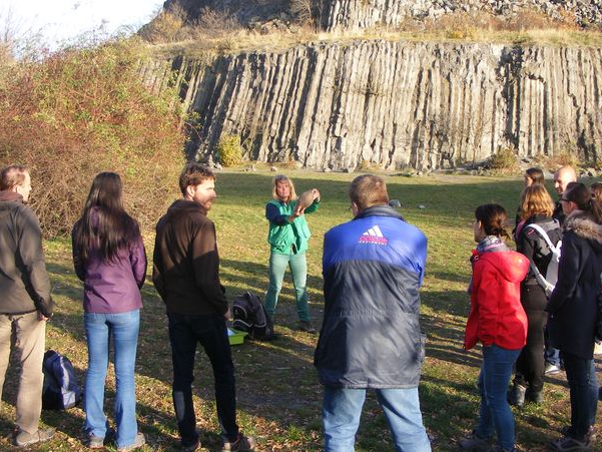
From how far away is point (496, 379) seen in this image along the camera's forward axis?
459cm

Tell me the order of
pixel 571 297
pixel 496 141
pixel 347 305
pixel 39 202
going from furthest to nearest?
pixel 496 141 > pixel 39 202 > pixel 571 297 > pixel 347 305

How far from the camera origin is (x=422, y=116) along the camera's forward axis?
124ft

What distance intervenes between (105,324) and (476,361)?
12.9 feet

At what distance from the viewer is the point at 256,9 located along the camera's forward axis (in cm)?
6026

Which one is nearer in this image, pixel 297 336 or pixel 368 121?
pixel 297 336

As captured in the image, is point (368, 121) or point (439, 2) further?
point (439, 2)

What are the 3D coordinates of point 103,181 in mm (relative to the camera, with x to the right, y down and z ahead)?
(-1301, -291, 4562)

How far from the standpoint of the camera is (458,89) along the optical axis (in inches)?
1494

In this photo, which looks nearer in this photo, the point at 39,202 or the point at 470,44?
the point at 39,202

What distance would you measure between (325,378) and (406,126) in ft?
115

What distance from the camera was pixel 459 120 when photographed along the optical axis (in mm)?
37376

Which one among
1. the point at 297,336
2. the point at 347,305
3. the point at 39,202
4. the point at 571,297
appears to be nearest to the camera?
the point at 347,305

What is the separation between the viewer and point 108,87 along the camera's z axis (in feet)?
46.1

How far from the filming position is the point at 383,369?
3.54 meters

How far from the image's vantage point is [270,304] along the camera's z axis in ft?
25.5

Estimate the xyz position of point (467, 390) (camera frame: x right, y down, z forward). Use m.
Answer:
(1.48, 1.47, 6.10)

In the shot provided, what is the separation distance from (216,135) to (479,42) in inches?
634

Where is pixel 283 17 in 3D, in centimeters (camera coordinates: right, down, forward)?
(-137, -1678, 5539)

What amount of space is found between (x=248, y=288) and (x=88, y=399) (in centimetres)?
571

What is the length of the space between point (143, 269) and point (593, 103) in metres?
36.9

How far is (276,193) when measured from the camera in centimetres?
747

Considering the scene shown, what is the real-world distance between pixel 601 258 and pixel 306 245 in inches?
137
